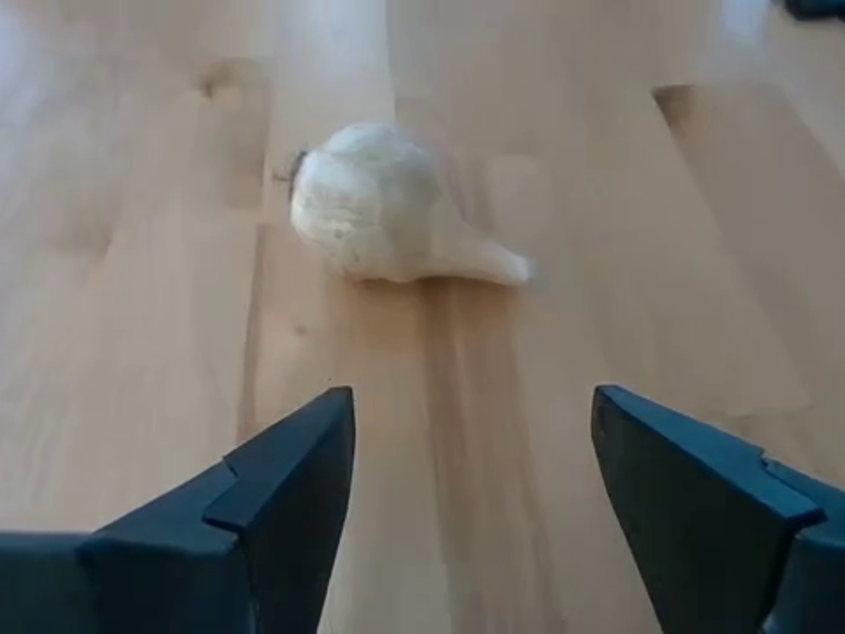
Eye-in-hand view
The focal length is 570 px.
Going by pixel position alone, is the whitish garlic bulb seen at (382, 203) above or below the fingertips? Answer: above
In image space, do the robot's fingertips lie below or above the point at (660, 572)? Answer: above
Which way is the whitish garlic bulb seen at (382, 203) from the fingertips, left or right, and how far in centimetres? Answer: left: 2
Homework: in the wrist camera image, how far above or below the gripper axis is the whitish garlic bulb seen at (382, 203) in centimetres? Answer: up: 3
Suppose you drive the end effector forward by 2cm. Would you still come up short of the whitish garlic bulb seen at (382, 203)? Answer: yes
